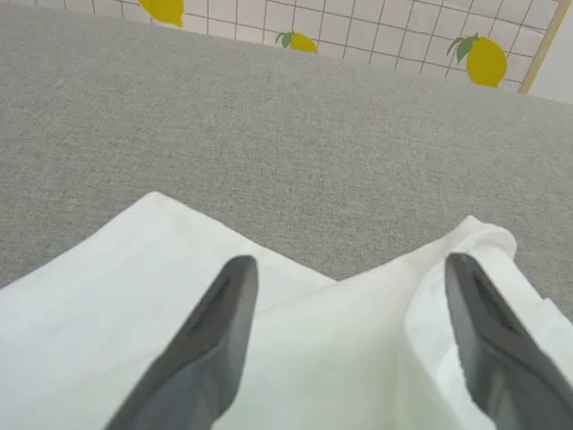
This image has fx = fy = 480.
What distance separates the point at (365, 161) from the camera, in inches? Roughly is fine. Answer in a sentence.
From the look of it, the point at (365, 161) is 11 in from the camera.
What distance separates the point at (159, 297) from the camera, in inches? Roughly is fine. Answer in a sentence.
From the look of it, the point at (159, 297) is 7 in from the camera.
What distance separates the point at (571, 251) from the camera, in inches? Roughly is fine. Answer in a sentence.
From the look of it, the point at (571, 251) is 9 in from the camera.
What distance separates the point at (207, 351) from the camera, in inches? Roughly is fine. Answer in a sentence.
From the look of it, the point at (207, 351) is 3 in from the camera.
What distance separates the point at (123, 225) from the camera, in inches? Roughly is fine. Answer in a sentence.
From the look of it, the point at (123, 225) is 9 in from the camera.
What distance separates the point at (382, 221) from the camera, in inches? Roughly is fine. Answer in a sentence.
From the look of it, the point at (382, 221) is 10 in from the camera.
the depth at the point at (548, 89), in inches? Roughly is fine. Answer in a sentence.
The point at (548, 89) lies at roughly 41 in from the camera.
